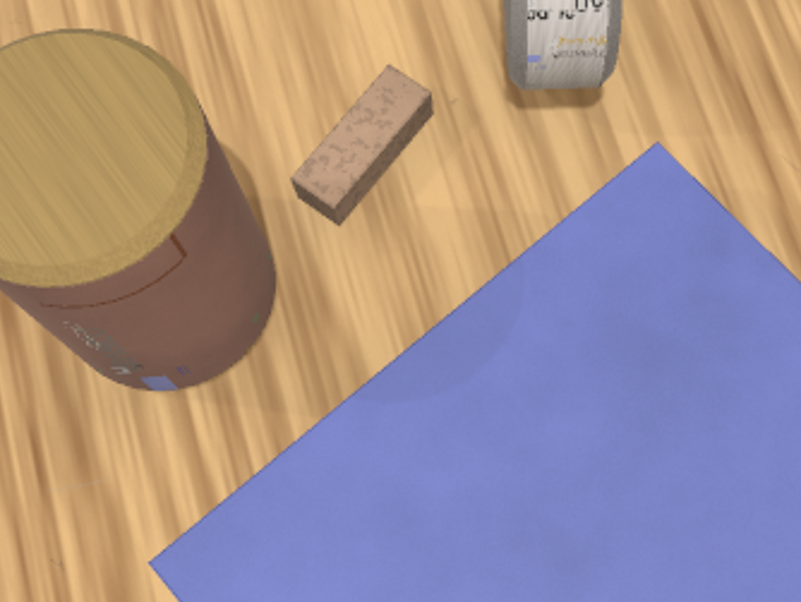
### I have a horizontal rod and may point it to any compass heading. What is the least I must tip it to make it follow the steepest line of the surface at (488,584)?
0°

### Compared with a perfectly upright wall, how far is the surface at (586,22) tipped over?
28°

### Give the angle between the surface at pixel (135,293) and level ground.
90°

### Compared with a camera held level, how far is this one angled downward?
70°

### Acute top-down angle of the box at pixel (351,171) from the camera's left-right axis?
52°

